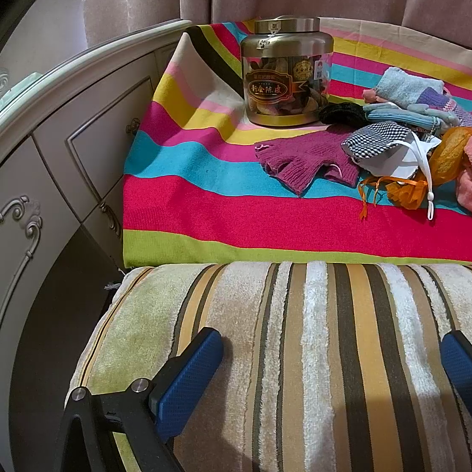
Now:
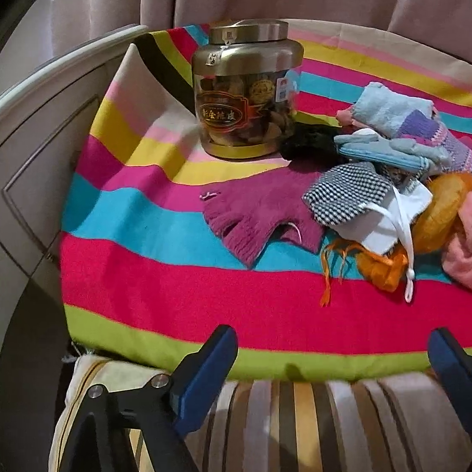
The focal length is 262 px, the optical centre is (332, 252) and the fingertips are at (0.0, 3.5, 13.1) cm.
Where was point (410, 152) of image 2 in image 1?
[424, 113]
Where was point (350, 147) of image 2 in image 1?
[377, 112]
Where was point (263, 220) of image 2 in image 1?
[310, 161]
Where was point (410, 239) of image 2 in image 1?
[428, 168]
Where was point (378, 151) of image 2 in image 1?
[399, 112]
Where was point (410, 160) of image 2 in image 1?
[424, 119]
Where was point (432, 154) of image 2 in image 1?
[443, 115]
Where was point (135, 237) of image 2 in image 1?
[198, 177]
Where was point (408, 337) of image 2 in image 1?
[432, 248]
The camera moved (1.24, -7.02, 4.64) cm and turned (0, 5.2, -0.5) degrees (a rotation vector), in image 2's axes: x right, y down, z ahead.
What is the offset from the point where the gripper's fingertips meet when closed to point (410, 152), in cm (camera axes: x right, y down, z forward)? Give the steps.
Same point in image 1: (424, 113)
Lens distortion: too large to triangulate
Depth ≈ 23.0 cm
Right of the camera ≈ 7.4 cm
Down from the camera ≈ -9.6 cm
From the fingertips = (right, down, depth) - fingertips = (7.4, -9.6, 23.0) - (0.0, 3.5, 13.1) = (7.4, -13.1, 9.9) cm
Between the fingers? no
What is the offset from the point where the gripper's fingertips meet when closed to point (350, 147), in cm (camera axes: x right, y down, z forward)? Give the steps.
Same point in image 1: (377, 112)
Lens distortion: too large to triangulate
Depth ≈ 25.3 cm
Right of the camera ≈ 1.9 cm
Down from the camera ≈ -10.8 cm
From the fingertips = (right, down, depth) - fingertips = (1.9, -10.8, 25.3) - (0.0, 3.5, 13.1) = (1.9, -14.3, 12.2) cm
Between the fingers? no
